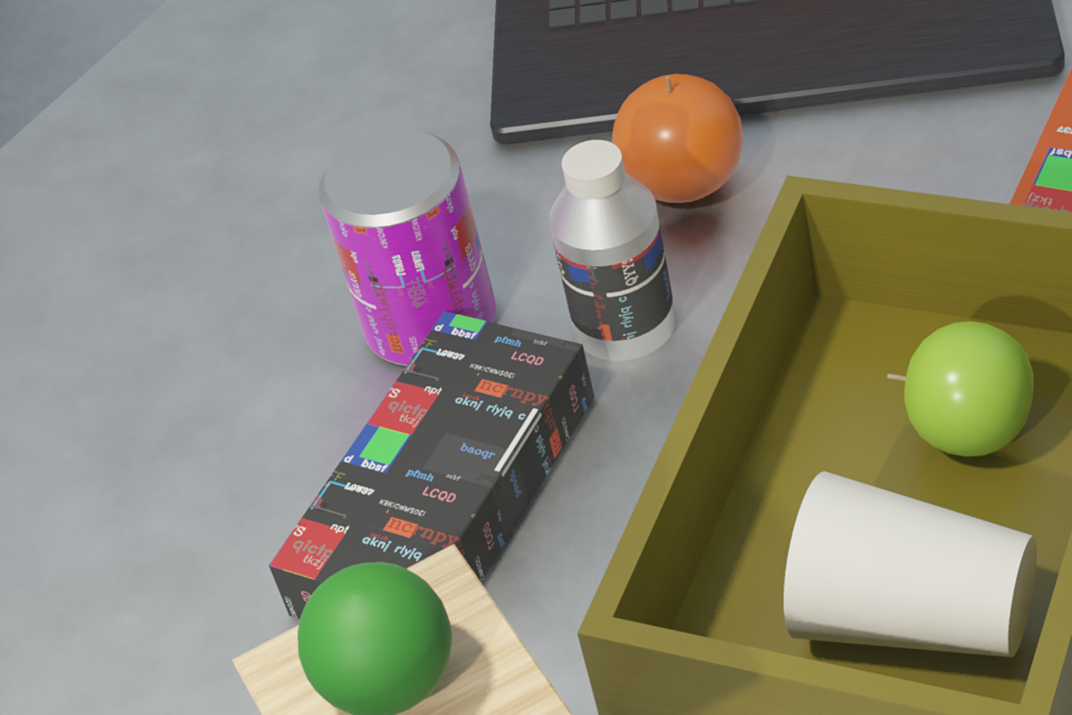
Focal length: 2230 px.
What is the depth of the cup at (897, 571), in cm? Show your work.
Physical span ≈ 10.9 cm
Endpoints: (789, 550), (1031, 599)
Apparent span = √((1031 - 789)² + (599 - 550)²) = 247 px
Distance = focal length · physical span / apparent span = 2230 · 10.9 / 247 = 98.4 cm
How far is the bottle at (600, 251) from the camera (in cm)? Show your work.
Physical span ≈ 5.5 cm
Endpoints: (557, 260), (662, 240)
Apparent span = √((662 - 557)² + (260 - 240)²) = 107 px
Distance = focal length · physical span / apparent span = 2230 · 5.5 / 107 = 114.6 cm
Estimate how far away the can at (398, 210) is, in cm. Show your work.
Physical span ≈ 10.3 cm
Endpoints: (374, 134), (435, 322)
Apparent span = √((435 - 374)² + (322 - 134)²) = 198 px
Distance = focal length · physical span / apparent span = 2230 · 10.3 / 198 = 116.0 cm
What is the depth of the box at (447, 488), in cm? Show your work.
Physical span ≈ 9.0 cm
Endpoints: (363, 429), (511, 532)
Apparent span = √((511 - 363)² + (532 - 429)²) = 180 px
Distance = focal length · physical span / apparent span = 2230 · 9.0 / 180 = 111.5 cm
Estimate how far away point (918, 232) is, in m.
1.115
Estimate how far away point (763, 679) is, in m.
0.927
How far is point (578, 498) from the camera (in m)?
1.109
